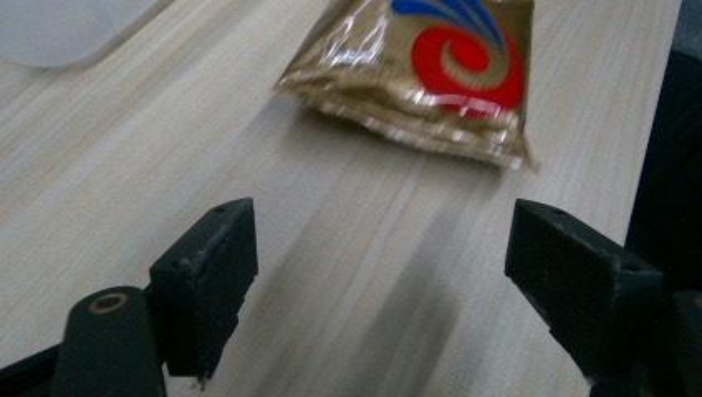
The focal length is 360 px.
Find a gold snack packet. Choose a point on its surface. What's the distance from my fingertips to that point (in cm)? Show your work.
Where the fingertips would meet: at (381, 222), depth ≈ 11.4 cm
Gold snack packet: at (411, 66), depth ≈ 12.8 cm
Ahead = object depth - fingertip depth = 12.8 - 11.4 = 1.4 cm
Right of the fingertips ≈ 1.2 cm
Down from the fingertips ≈ -5.4 cm
Distance = sqrt(ahead^2 + right^2 + down^2) = sqrt(1.4^2 + 1.2^2 + (-5.4)^2) = 5.7 cm
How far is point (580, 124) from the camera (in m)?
0.159
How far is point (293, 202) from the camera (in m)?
0.132
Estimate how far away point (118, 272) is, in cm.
11.7
